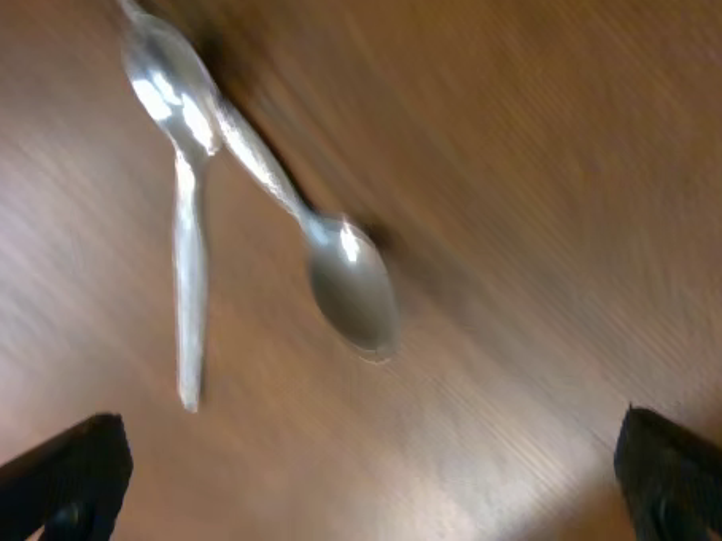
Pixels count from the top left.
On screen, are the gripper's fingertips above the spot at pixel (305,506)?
Yes.
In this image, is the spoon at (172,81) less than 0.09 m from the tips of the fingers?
No.
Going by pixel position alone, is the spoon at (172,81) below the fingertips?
No.
